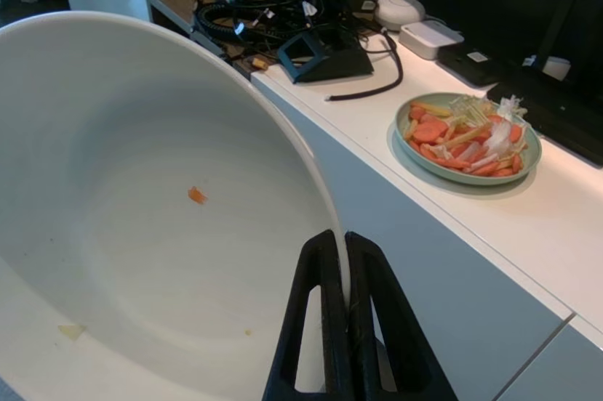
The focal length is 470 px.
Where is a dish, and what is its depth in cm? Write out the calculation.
Position in the image: (465, 165)
Edge pixels: (395, 128), (540, 150)
Size in the image = sqrt((540 - 395)^2 + (150 - 128)^2) = 147 px
Real size: about 19.4 cm
Depth = focal length * real size / size in the image = 470 * 19.4 / 147 = 62.0 cm
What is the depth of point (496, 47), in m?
0.814
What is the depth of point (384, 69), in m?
0.775
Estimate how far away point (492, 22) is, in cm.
82.5
